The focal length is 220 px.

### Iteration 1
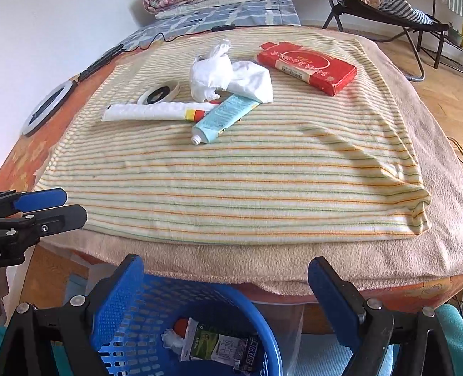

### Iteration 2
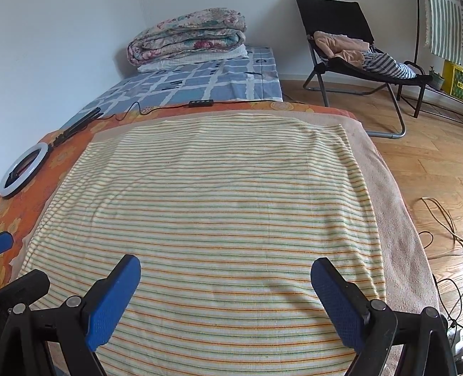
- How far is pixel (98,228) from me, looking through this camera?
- 11 inches.
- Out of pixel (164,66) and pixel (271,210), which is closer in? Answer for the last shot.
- Pixel (271,210).
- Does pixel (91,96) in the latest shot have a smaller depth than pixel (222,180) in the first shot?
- No.
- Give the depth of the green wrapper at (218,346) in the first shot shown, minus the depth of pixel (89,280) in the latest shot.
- 4 inches.
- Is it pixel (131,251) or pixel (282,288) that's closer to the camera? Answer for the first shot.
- Pixel (282,288).
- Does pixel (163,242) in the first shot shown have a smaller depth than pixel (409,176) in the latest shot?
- Yes.
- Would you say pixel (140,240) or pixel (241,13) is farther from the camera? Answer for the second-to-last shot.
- Pixel (241,13).
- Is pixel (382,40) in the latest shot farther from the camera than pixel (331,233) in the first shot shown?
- Yes.
